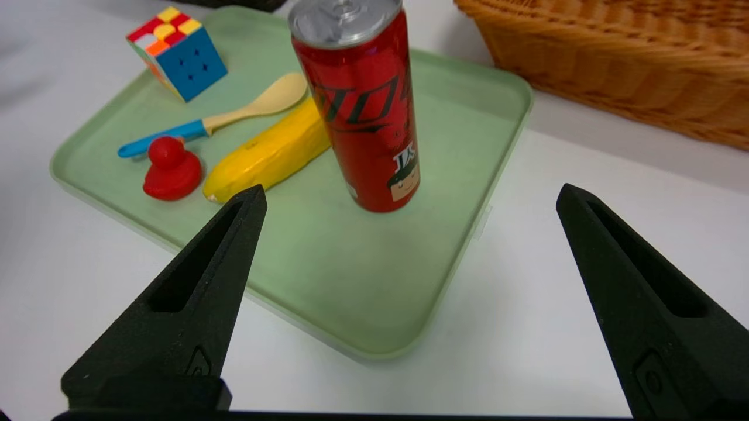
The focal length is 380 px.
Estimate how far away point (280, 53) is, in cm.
40.4
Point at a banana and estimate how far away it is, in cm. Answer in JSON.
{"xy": [282, 149], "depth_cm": 29.2}
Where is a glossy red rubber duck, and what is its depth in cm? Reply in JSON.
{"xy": [175, 171], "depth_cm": 30.6}
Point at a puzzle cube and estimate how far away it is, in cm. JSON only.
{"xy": [172, 44], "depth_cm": 34.0}
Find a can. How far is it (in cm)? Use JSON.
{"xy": [349, 33], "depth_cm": 16.4}
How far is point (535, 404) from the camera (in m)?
0.22
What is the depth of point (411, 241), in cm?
27.8
